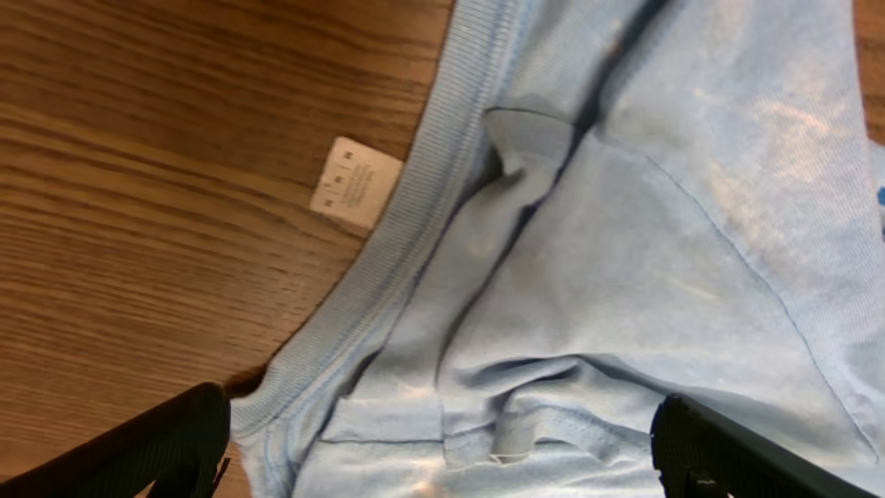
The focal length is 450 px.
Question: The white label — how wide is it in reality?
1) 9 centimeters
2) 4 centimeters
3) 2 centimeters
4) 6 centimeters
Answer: 3)

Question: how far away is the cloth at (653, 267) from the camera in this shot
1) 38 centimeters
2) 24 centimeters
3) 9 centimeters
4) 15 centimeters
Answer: 4)

